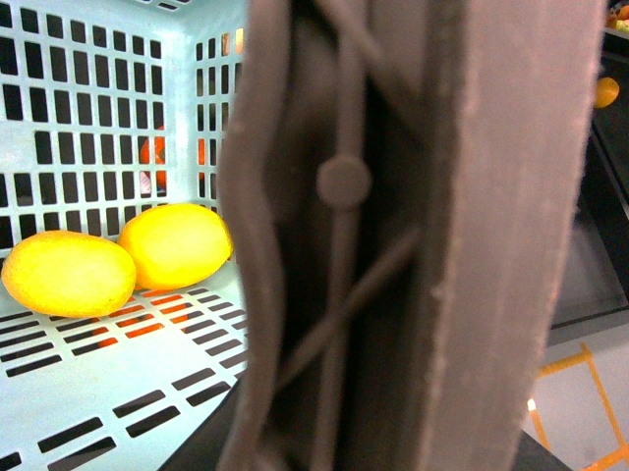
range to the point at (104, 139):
28.1 centimetres.
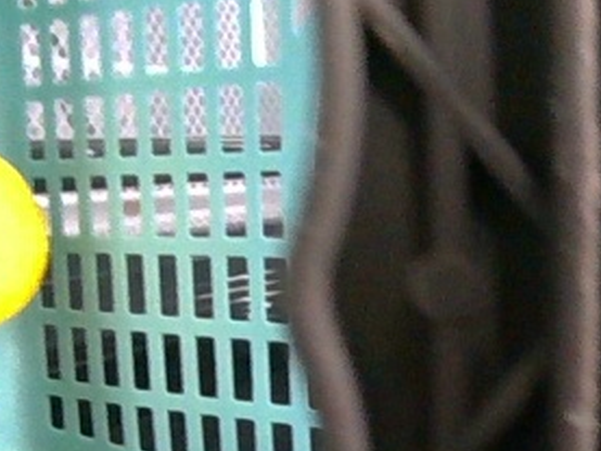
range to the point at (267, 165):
29.0 centimetres.
